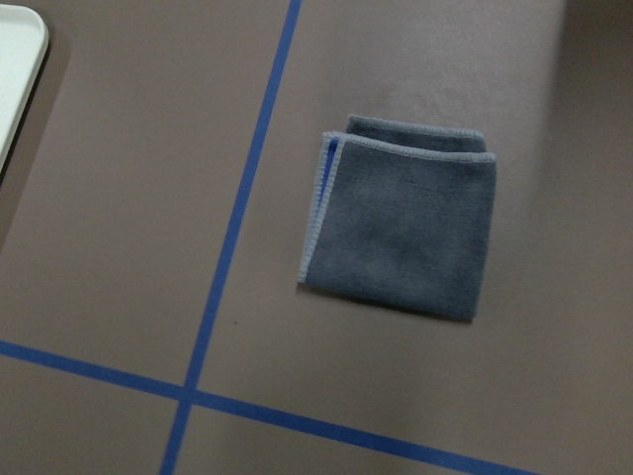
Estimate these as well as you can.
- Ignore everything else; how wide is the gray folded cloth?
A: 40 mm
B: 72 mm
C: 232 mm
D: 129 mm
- D: 129 mm
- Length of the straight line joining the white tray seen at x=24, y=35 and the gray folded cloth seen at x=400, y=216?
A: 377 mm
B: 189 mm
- A: 377 mm
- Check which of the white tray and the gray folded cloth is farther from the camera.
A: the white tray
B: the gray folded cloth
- A: the white tray
